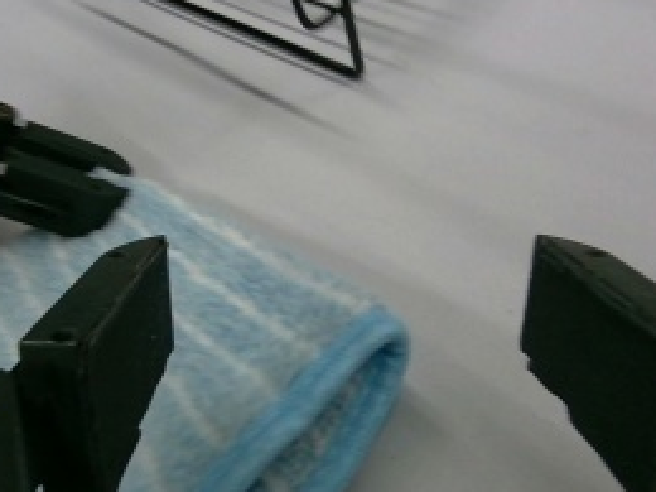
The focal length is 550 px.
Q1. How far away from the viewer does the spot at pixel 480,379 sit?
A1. That's 14.7 centimeters.

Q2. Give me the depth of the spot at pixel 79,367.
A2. The spot at pixel 79,367 sits about 6.4 centimeters away.

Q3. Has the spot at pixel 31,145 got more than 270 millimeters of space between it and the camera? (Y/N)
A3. N

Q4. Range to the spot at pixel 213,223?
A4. The depth is 18.1 centimeters.

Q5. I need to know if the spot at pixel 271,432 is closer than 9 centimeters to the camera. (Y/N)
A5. N

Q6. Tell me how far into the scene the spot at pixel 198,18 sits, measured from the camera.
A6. 27.4 centimeters from the camera.

